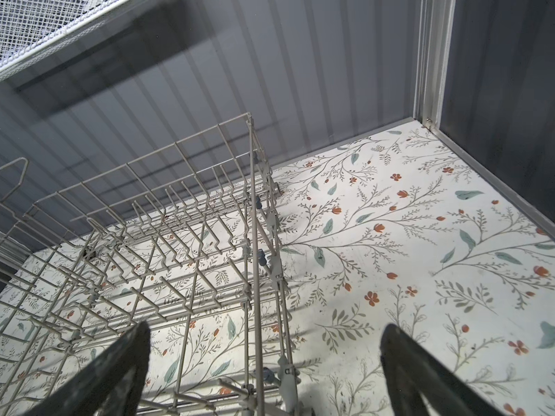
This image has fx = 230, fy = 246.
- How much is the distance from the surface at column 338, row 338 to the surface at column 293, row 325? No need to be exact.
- 0.06 m.
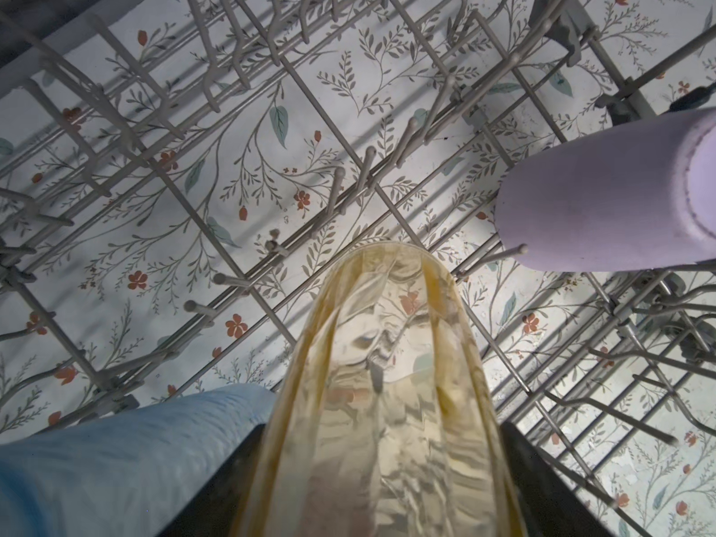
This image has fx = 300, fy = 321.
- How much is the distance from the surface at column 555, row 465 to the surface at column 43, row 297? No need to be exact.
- 0.42 m.
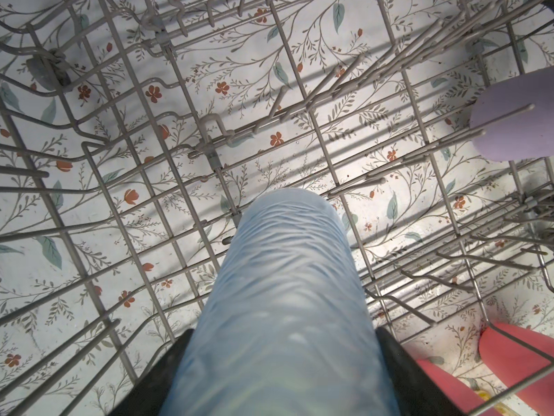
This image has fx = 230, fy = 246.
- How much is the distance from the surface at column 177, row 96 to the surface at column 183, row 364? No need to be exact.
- 0.26 m.
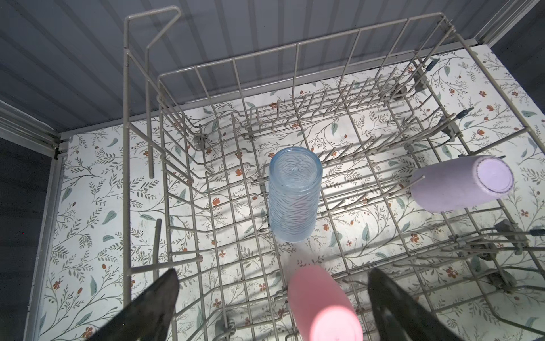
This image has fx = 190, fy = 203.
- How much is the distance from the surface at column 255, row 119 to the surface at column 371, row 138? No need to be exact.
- 0.27 m.
